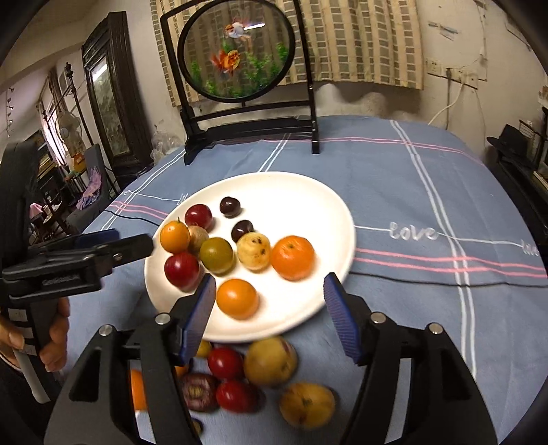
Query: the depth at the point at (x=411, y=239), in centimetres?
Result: ~22 centimetres
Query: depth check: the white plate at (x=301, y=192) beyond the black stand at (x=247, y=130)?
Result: No
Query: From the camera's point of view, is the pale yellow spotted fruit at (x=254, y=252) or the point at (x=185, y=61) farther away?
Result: The point at (x=185, y=61)
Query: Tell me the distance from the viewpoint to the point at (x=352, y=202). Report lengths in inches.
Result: ~11 inches
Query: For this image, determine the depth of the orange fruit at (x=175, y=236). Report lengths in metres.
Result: ~0.21 metres
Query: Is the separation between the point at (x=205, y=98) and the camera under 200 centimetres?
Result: Yes
